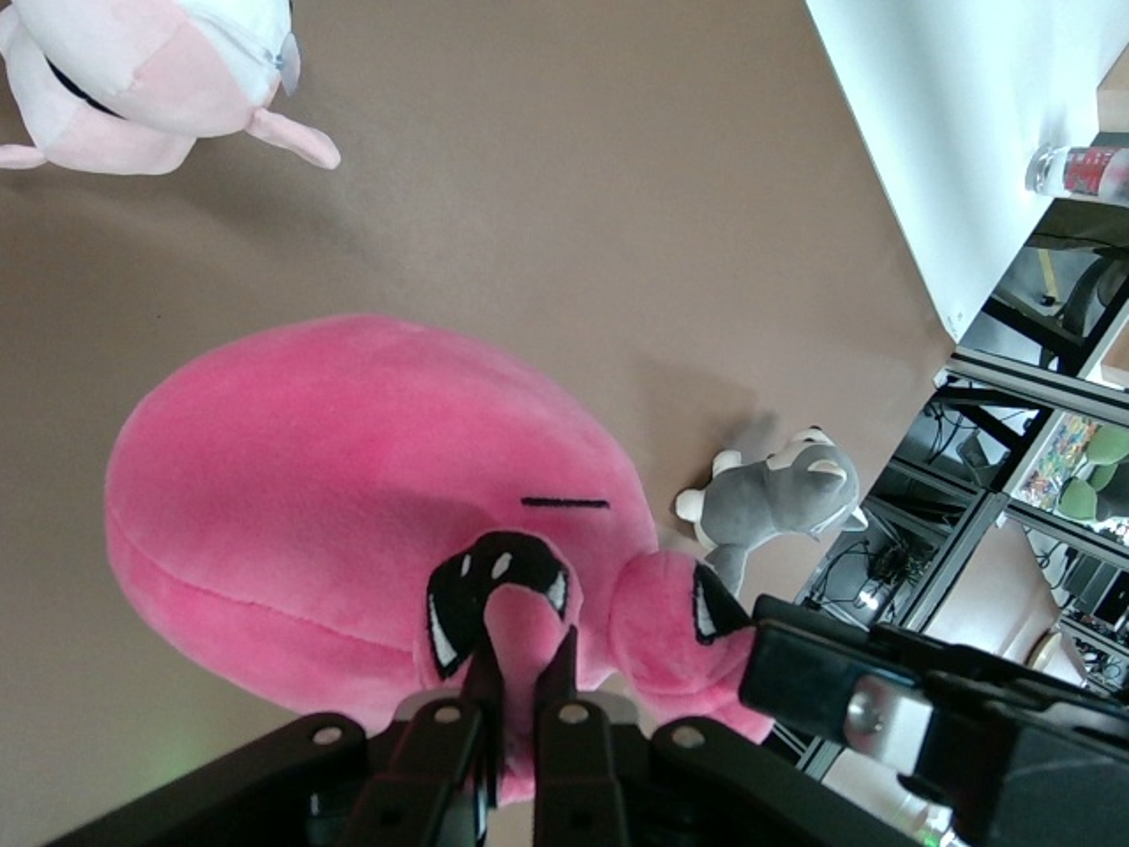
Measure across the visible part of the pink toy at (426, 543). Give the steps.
Physical size ≈ 17.9 cm
Edge pixels: (131, 418), (740, 676)
Size in pixels = √((740 - 131)² + (676 - 418)²) = 661 px
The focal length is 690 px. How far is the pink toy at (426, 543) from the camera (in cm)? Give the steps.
Depth = focal length · physical size / size in pixels = 690 · 17.9 / 661 = 18.7 cm
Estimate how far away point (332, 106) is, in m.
0.46
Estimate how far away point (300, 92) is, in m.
0.44
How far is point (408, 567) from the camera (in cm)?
17.1
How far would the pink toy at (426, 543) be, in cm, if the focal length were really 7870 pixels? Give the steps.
Depth = focal length · physical size / size in pixels = 7870 · 17.9 / 661 = 213.1 cm
